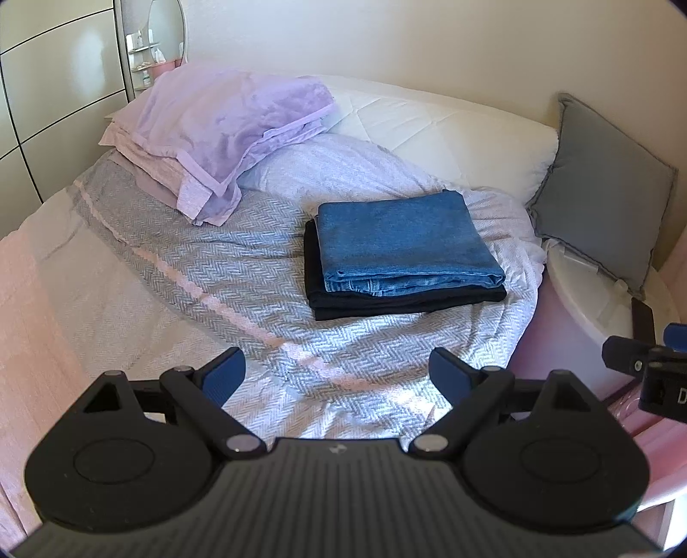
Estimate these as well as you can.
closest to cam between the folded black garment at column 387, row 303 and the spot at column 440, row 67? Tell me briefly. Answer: the folded black garment at column 387, row 303
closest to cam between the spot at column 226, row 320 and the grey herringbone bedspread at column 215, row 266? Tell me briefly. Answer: the spot at column 226, row 320
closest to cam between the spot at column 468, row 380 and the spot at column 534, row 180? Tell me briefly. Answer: the spot at column 468, row 380
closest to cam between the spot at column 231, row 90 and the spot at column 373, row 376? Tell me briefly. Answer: the spot at column 373, row 376
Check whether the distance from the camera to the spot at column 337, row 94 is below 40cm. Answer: No
